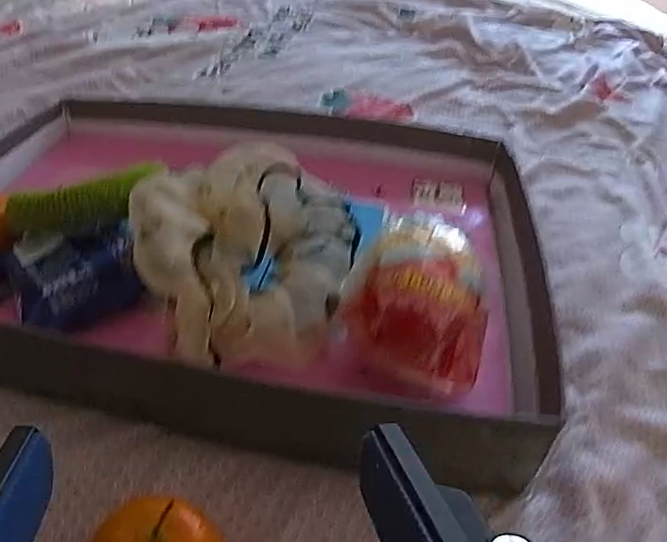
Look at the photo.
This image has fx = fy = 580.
Who's farther from the camera here, the spot at pixel (x=593, y=137) or the spot at pixel (x=599, y=252)?
The spot at pixel (x=593, y=137).
Depth estimate for the spot at pixel (x=619, y=166), please. A rough figure will do. Spell it out.
Four hundred seven millimetres.
Farther one, the spot at pixel (x=186, y=134) or the spot at pixel (x=94, y=380)?
The spot at pixel (x=186, y=134).
